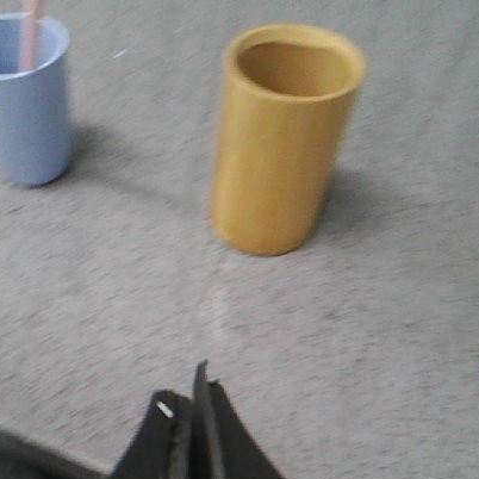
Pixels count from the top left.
[request] Give an estimate of the overall length of the bamboo cylinder. Give it in metres. No need to be exact. Just the number.
[reply] 0.15
[request] Determine the physical width of the bamboo cylinder. Give it in metres. No need to be exact. Just the number.
[reply] 0.08
[request] The blue cup or the bamboo cylinder: which one is farther away from the camera?
[reply] blue cup
[request] depth of the chopstick
Give it in metres. No need to be exact. Just the number.
[reply] 0.35
